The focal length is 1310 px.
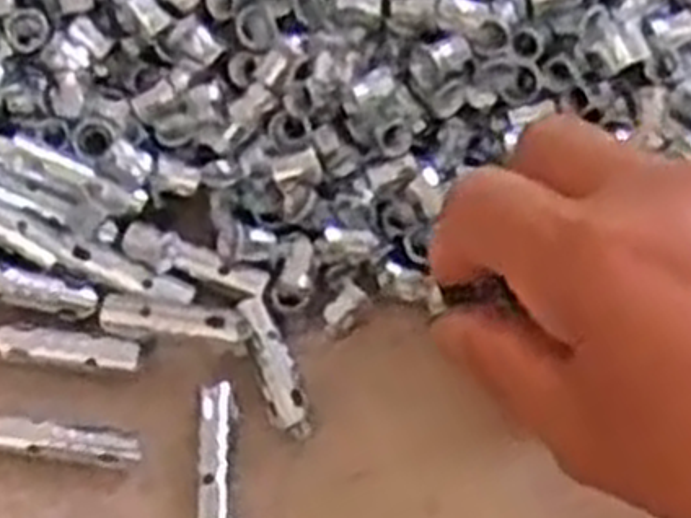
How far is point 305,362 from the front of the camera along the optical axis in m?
0.35

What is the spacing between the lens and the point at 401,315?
352mm

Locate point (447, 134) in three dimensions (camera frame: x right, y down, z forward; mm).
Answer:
(27, -34, 364)

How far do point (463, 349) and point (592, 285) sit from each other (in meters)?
0.07

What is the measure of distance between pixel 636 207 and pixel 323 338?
0.335ft

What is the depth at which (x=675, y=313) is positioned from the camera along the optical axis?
26.8cm

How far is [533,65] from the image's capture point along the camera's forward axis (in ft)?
1.19

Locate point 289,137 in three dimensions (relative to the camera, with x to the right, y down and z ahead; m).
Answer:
(-0.016, -0.033, 0.364)

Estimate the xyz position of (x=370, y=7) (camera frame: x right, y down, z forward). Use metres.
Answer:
(0.006, -0.067, 0.358)

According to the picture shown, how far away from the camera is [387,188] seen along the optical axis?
13.96 inches

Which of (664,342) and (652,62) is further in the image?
(652,62)

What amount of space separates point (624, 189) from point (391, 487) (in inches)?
3.84

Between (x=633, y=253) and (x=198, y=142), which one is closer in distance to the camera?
(x=633, y=253)

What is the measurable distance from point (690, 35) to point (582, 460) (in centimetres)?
13.8

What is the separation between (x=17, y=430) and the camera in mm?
325

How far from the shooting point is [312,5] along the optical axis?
365mm

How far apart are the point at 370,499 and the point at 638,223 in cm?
10.2

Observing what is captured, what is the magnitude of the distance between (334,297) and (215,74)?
70 mm

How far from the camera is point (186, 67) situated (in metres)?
0.36

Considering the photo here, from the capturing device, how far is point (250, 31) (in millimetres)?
359

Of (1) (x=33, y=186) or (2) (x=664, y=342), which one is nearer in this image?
(2) (x=664, y=342)
